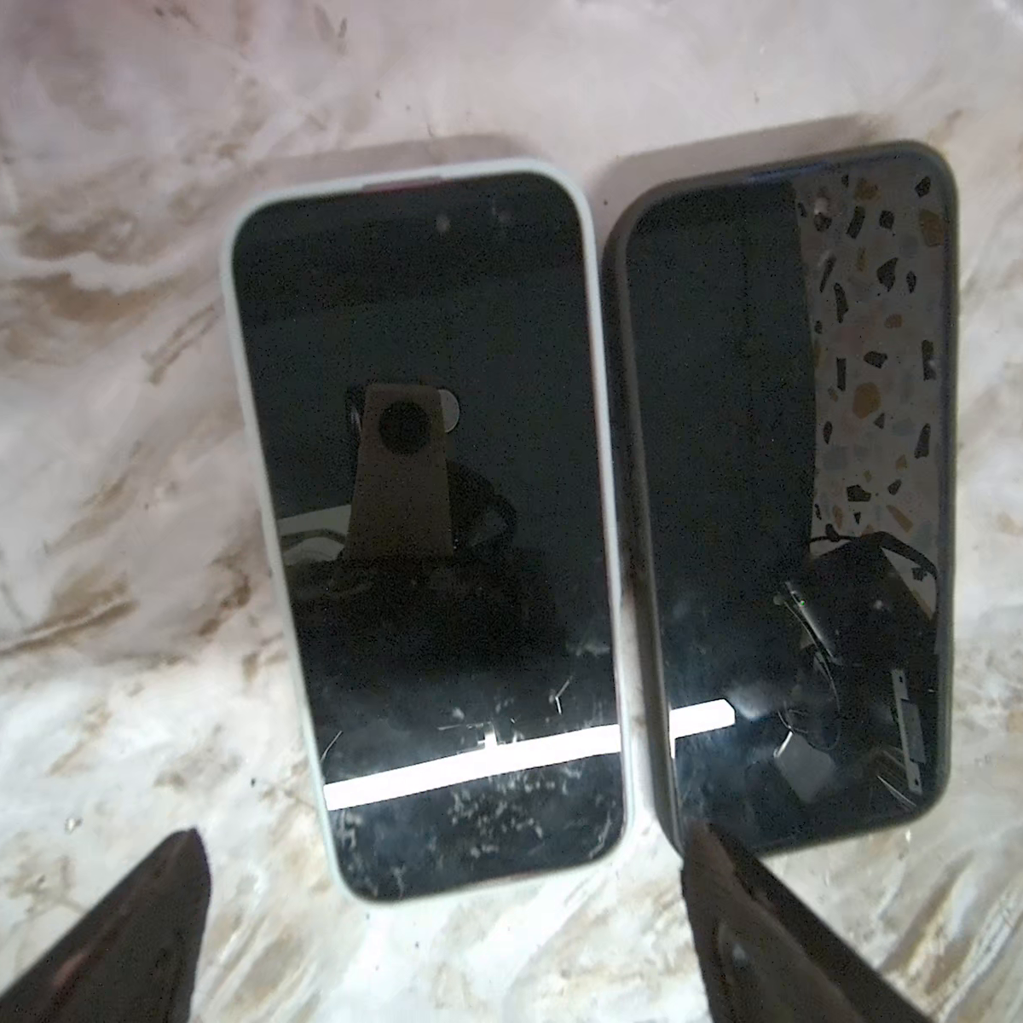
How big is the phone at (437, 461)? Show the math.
Real size ≈ 14.7 cm
Opposite edges: (396, 175), (499, 878)
Size in pixels = √((499 − 396)² + (878 − 175)²) = 711 px
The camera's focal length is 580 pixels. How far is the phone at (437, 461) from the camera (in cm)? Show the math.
Depth = focal length × real size ÷ size in pixels = 580 × 14.7 ÷ 711 = 12.0 cm
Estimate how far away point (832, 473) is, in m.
0.128
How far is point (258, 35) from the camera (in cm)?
11.5
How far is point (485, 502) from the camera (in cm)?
12.3
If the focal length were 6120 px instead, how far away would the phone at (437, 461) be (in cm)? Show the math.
Depth = focal length × real size ÷ size in pixels = 6120 × 14.7 ÷ 711 = 126.5 cm
